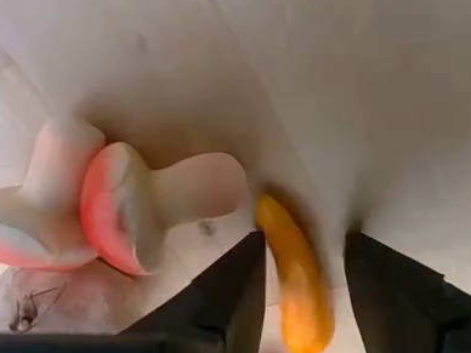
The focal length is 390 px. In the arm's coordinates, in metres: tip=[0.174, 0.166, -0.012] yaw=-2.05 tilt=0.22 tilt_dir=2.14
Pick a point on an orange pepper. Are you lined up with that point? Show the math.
Orange pepper: pixel (294, 278)
Going straight down, the gripper lands at: (315, 247)
Offset right in the picture ≈ -0.004 m
Offset up in the picture ≈ -0.002 m
Picture right, in the arm's axes = (cos(yaw), sin(yaw)) = (cos(-2.05), sin(-2.05)) = (-0.461, -0.887)
Picture up, in the arm's axes = (-sin(yaw), cos(yaw)) = (0.887, -0.461)
Move = offset right × picture right + offset up × picture up = -0.004 × (-0.461, -0.887) + (-0.002) × (0.887, -0.461) = (0.000, 0.004) m
Goal = tip + move = (0.174, 0.166) + (0.000, 0.004) = (0.174, 0.170) m
Distance to move = √(0.000² + 0.004²) = 0.004 m
Lined up (within 0.02 m)? 0.004 < 0.02, so yes
